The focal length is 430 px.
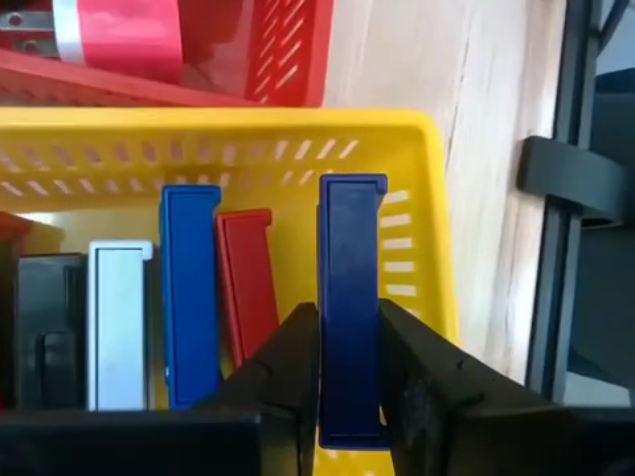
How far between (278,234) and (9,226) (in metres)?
0.084

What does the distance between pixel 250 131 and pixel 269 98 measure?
3.8 cm

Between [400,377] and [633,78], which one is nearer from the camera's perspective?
[400,377]

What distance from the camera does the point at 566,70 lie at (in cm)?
20.9

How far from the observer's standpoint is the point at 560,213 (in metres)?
0.199

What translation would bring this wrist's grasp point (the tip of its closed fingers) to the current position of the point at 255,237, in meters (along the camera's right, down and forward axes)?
(-0.025, -0.020, 0.013)

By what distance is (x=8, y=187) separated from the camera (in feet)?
0.404

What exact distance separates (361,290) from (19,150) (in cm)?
8.9

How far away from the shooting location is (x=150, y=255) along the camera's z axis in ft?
0.383

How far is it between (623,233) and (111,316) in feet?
2.233

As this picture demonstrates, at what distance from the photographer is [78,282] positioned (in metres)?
0.112

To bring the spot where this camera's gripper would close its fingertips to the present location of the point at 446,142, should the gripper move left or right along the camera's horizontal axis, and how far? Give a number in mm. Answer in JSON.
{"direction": "right", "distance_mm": 48}

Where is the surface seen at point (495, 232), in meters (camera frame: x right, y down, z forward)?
(0.078, -0.003, 0.190)

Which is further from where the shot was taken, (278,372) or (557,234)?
(557,234)

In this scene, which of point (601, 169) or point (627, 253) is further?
point (627, 253)

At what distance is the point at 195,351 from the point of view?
0.380ft

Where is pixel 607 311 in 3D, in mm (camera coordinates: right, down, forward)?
(388, 98, 575)

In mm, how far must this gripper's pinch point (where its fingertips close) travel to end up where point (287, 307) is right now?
53

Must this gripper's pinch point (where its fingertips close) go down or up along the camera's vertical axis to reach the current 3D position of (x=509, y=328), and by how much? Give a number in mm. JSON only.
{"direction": "down", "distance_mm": 20}

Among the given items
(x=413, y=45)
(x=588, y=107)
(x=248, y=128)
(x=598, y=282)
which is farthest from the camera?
(x=598, y=282)

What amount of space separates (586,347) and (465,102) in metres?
0.566

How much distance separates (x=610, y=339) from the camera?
585 mm

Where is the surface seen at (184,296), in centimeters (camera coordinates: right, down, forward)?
(-3.6, 1.6, 11.6)

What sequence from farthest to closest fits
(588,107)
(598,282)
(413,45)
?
(598,282), (588,107), (413,45)

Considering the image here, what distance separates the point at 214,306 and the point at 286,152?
0.158 feet

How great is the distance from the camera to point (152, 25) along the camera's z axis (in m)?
0.126

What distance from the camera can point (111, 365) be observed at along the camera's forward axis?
0.111 metres
